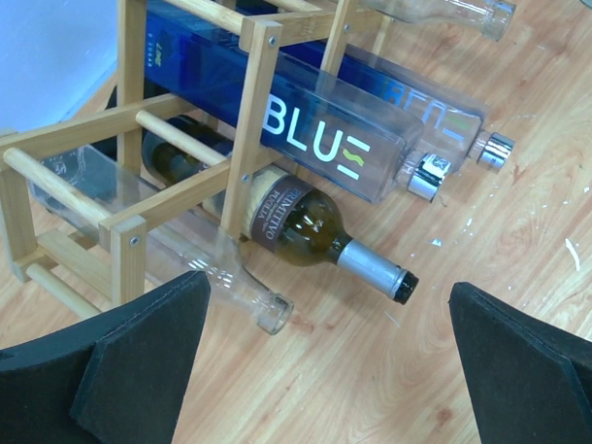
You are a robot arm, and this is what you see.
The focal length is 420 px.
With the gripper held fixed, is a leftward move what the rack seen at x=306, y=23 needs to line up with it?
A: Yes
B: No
B
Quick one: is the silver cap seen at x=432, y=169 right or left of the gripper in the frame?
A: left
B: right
B
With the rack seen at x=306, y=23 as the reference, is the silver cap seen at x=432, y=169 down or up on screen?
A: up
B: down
B
